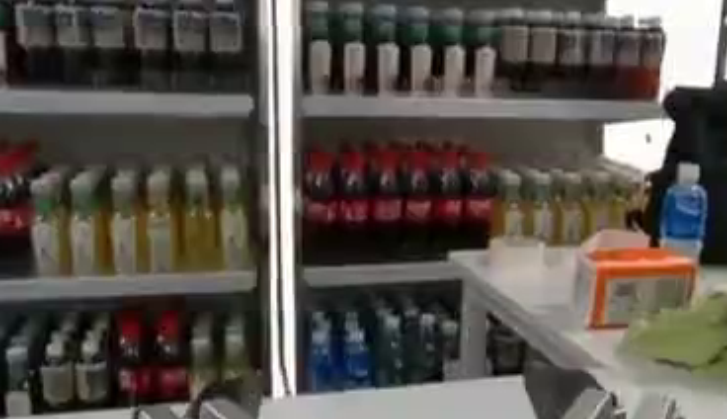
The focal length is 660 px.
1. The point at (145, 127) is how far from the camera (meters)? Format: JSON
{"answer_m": 1.64}
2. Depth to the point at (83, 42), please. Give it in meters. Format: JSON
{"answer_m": 1.30}
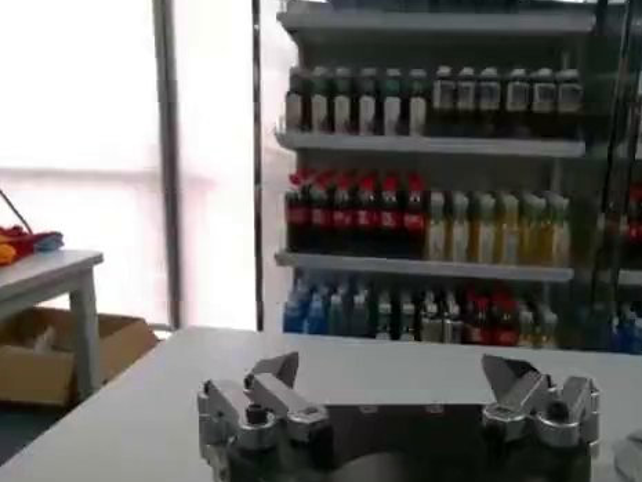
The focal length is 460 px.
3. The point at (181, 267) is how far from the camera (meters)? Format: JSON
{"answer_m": 2.22}
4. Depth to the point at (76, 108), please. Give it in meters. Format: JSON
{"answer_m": 2.19}
